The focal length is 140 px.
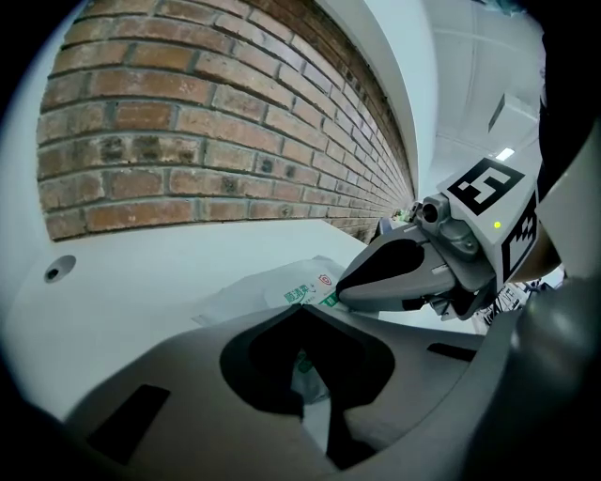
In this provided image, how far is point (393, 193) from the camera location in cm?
140.5

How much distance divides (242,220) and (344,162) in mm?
468

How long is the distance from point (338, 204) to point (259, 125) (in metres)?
0.493

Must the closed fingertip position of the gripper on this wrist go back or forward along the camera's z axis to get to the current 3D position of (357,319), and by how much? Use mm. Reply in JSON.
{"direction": "back", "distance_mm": 37}

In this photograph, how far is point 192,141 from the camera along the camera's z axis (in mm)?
197

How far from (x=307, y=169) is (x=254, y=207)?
20.9 centimetres

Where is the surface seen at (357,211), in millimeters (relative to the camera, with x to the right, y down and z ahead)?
(361, -168, 868)

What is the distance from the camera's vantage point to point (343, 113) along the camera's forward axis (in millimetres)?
404

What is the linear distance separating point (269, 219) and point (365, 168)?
2.044 ft

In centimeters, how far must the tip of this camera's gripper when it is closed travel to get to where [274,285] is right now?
4.4

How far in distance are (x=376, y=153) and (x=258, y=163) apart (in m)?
0.736

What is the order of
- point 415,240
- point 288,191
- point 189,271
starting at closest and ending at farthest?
point 415,240
point 189,271
point 288,191

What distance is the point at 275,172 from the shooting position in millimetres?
360

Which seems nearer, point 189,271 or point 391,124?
point 189,271

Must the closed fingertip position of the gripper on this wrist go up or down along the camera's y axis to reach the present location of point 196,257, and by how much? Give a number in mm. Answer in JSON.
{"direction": "up", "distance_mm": 21}

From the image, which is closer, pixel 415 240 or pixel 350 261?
pixel 415 240

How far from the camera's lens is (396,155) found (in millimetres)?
970

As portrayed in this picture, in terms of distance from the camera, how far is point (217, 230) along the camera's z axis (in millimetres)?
292

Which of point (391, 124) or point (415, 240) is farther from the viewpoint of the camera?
point (391, 124)

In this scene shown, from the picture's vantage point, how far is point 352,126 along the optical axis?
0.469 meters

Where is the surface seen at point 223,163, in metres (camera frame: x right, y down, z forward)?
(-0.164, -0.158, 0.262)

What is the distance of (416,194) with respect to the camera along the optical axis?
286.8cm

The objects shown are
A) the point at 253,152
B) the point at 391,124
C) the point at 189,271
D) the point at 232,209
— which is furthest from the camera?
the point at 391,124

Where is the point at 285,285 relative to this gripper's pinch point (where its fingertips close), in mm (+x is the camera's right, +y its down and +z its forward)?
(-24, -5, 31)

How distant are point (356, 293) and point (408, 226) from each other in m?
0.099

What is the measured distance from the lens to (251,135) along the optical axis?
269 mm

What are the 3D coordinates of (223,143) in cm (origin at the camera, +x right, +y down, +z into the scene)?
(-16.0, -19.5, 23.9)
